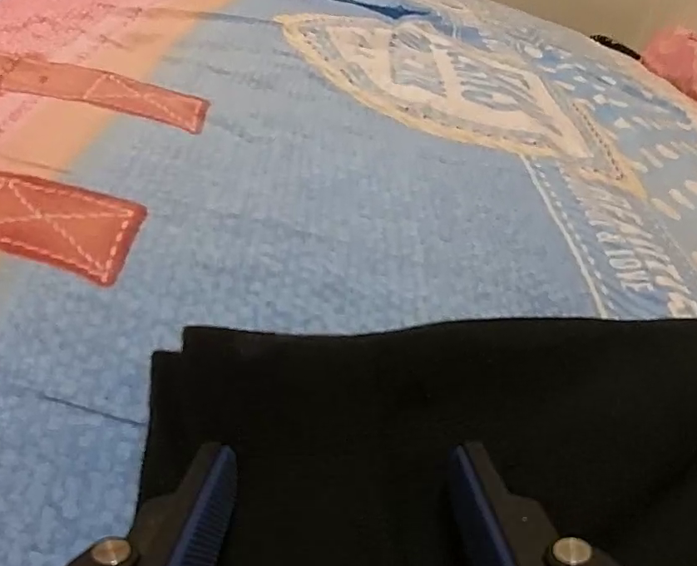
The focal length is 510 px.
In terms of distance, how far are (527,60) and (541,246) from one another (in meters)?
0.485

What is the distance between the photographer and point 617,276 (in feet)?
0.839

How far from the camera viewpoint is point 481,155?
32.5cm

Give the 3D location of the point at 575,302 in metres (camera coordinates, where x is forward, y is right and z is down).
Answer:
(0.227, 0.109, 0.008)

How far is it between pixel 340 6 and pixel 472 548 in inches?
25.55

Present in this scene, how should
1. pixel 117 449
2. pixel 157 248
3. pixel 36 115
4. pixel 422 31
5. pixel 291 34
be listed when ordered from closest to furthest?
pixel 117 449 < pixel 157 248 < pixel 36 115 < pixel 291 34 < pixel 422 31

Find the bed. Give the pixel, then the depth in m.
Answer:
(273, 155), 0.254 m

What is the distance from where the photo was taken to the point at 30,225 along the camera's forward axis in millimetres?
169

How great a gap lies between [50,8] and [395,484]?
1.357ft

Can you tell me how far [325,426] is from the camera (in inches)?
4.84

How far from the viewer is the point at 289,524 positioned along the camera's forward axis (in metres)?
0.104

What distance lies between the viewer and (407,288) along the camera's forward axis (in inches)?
7.99

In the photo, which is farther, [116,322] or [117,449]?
[116,322]

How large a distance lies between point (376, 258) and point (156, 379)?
112mm

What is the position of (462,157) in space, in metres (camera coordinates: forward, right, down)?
(0.313, 0.073, -0.081)

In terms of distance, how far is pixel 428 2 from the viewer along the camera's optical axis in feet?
2.640

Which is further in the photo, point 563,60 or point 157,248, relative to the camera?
point 563,60

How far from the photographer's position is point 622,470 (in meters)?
0.127
